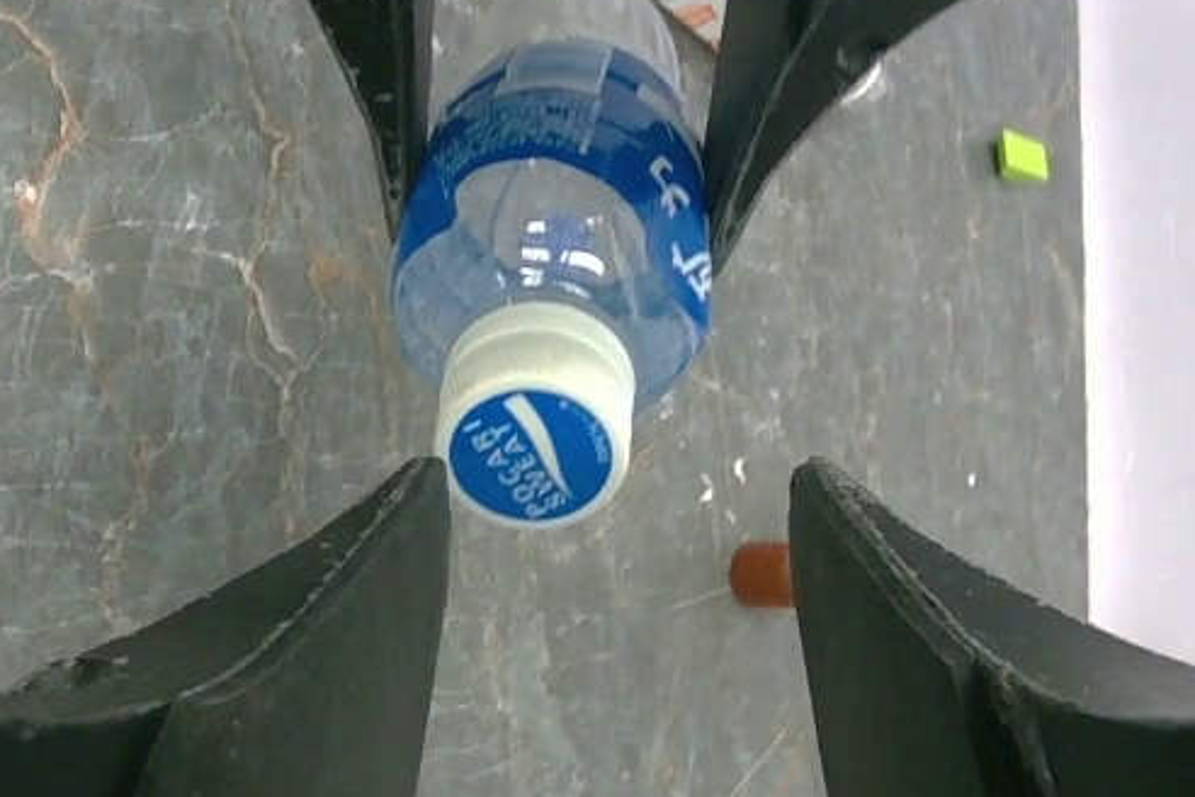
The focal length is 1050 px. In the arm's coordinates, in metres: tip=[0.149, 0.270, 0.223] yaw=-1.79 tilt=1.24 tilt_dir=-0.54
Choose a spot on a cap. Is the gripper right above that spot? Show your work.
Cap: pixel (537, 385)
Where the gripper would land: (569, 482)
Error right in the image ≈ -0.009 m
Error up in the image ≈ 0.013 m
Image right, in the arm's axes = (cos(yaw), sin(yaw)) = (cos(-1.79), sin(-1.79)) = (-0.217, -0.976)
Image up, in the arm's axes = (-sin(yaw), cos(yaw)) = (0.976, -0.217)
Move = error right × image right + error up × image up = -0.009 × (-0.217, -0.976) + 0.013 × (0.976, -0.217) = (0.015, 0.006) m
Goal = tip + move = (0.149, 0.270) + (0.015, 0.006) = (0.164, 0.276) m
Length of the move = √(0.015² + 0.006²) = 0.016 m
Lined up (within 0.02 m)? 0.016 < 0.02, so yes
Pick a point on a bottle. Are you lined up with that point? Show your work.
Bottle: pixel (552, 280)
Where the gripper would land: (569, 482)
Error right in the image ≈ 0.006 m
Error up in the image ≈ 0.036 m
Image right, in the arm's axes = (cos(yaw), sin(yaw)) = (cos(-1.79), sin(-1.79)) = (-0.217, -0.976)
Image up, in the arm's axes = (-sin(yaw), cos(yaw)) = (0.976, -0.217)
Move = error right × image right + error up × image up = 0.006 × (-0.217, -0.976) + 0.036 × (0.976, -0.217) = (0.034, -0.014) m
Goal = tip + move = (0.149, 0.270) + (0.034, -0.014) = (0.183, 0.256) m
Length of the move = √(0.034² + (-0.014)²) = 0.037 m
Lined up (within 0.02 m)? 0.037 ≥ 0.02, so no
